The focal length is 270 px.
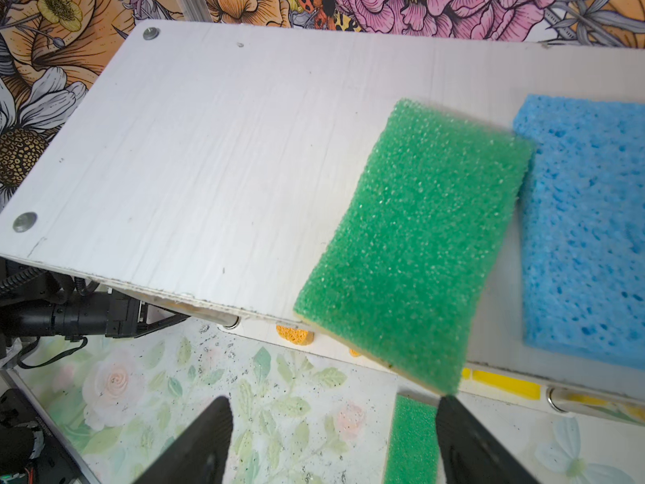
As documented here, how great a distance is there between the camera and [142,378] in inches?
18.22

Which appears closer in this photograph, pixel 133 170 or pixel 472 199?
pixel 472 199

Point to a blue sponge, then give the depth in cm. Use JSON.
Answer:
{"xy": [620, 234], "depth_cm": 10.7}

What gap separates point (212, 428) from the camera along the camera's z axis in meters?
0.077

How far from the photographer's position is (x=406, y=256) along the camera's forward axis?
11.1 cm

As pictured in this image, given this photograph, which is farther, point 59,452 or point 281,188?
point 59,452

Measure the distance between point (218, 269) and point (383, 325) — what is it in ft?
0.280

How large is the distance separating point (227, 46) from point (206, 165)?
0.340ft

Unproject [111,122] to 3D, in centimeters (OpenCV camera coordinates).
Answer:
(-14.1, -7.5, 19.3)

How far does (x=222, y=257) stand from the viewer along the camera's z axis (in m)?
0.141

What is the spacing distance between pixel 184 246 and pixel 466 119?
174 millimetres

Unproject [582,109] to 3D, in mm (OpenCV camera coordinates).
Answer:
(132, -63, 135)

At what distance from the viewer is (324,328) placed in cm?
10.8

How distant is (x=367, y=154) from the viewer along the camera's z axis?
0.158 meters

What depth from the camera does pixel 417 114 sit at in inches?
5.57

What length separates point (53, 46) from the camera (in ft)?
1.667

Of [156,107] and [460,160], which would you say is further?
[156,107]

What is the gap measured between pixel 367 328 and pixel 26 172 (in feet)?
2.436

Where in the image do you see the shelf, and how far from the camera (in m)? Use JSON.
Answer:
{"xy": [205, 146], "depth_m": 0.174}
